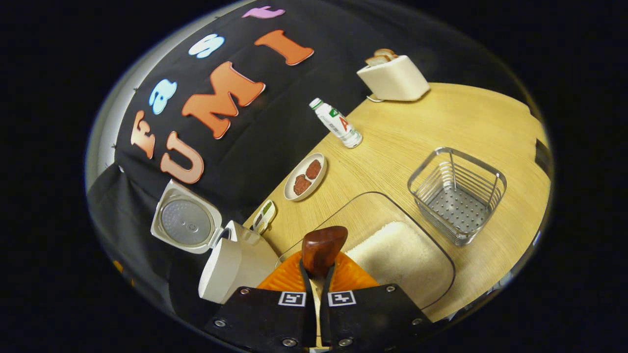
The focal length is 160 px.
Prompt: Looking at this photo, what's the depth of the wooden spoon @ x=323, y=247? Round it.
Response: 10 centimeters

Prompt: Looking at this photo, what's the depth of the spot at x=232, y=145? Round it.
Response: 67 centimeters

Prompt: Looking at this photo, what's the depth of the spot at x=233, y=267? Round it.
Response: 21 centimeters

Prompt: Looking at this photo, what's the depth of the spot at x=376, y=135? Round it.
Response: 43 centimeters

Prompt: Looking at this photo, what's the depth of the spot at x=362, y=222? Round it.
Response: 28 centimeters

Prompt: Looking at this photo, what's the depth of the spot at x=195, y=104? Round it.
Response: 50 centimeters

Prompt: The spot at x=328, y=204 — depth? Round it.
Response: 40 centimeters

